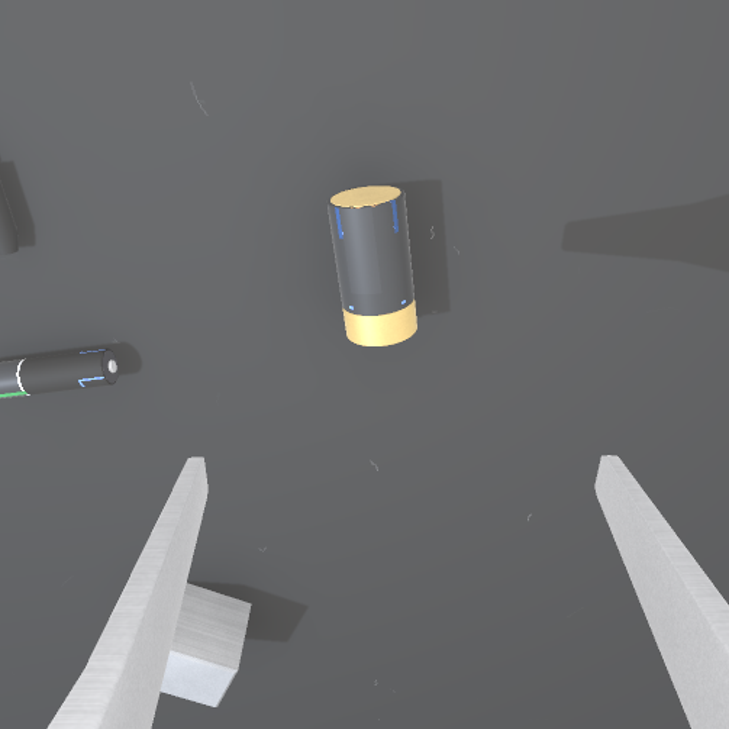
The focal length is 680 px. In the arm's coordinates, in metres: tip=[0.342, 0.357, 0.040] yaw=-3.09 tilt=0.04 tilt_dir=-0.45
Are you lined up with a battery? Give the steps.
Battery: pixel (373, 264)
Where the gripper would land: (392, 277)
Offset right in the picture ≈ -0.007 m
Offset up in the picture ≈ 0.004 m
Picture right, in the arm's axes = (cos(yaw), sin(yaw)) = (cos(-3.09), sin(-3.09)) = (-0.999, -0.052)
Picture up, in the arm's axes = (-sin(yaw), cos(yaw)) = (0.052, -0.999)
Move = offset right × picture right + offset up × picture up = -0.007 × (-0.999, -0.052) + 0.004 × (0.052, -0.999) = (0.007, -0.004) m
Target = tip + move = (0.342, 0.357) + (0.007, -0.004) = (0.349, 0.353) m
Length of the move = √(0.007² + (-0.004)²) = 0.008 m
Lined up (within 0.02 m)? 0.008 < 0.02, so yes
